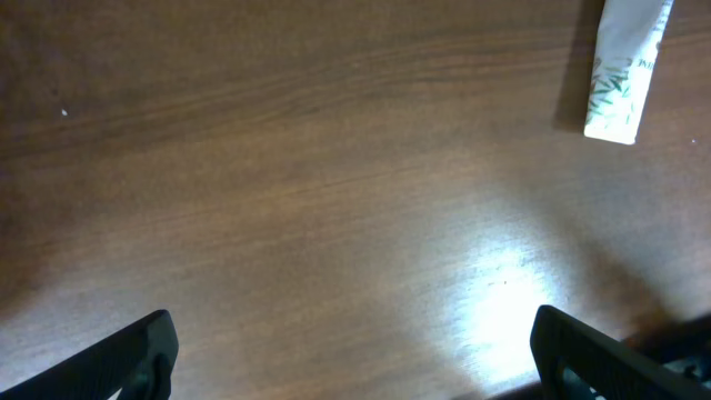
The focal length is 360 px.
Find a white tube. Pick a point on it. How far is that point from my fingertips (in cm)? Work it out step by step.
Where the fingertips would meet: at (353, 328), depth ~ 9.5 cm
White tube: at (633, 22), depth ~ 35.2 cm
Forward = object depth - fingertip depth = 35.2 - 9.5 = 25.7 cm
Right of the fingertips ~ 27.4 cm
Down from the fingertips ~ -21.0 cm
Distance = sqrt(forward**2 + right**2 + down**2) = sqrt(25.7**2 + 27.4**2 + (-21.0)**2) = 43.0 cm
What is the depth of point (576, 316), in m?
0.38
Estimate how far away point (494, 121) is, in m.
0.33
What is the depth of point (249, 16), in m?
0.28
